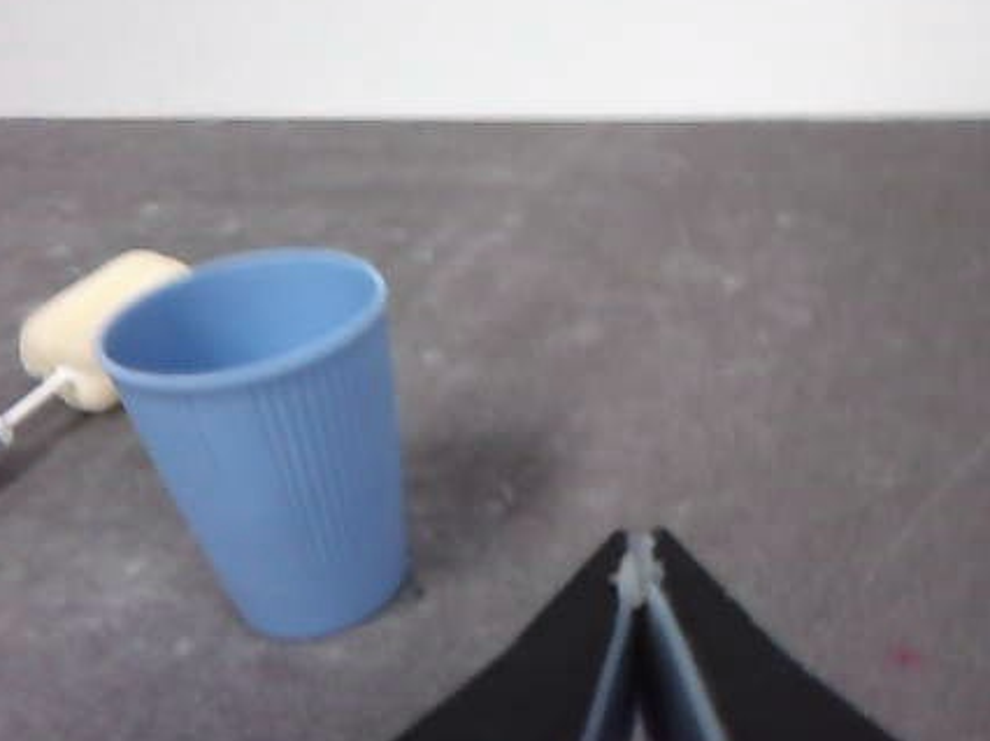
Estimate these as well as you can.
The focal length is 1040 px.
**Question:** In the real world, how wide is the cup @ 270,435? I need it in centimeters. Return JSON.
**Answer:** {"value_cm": 6.5}

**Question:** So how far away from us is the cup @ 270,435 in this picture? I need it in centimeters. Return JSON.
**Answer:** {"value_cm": 26.3}

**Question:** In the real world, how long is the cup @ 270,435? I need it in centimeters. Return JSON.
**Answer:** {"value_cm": 11.9}

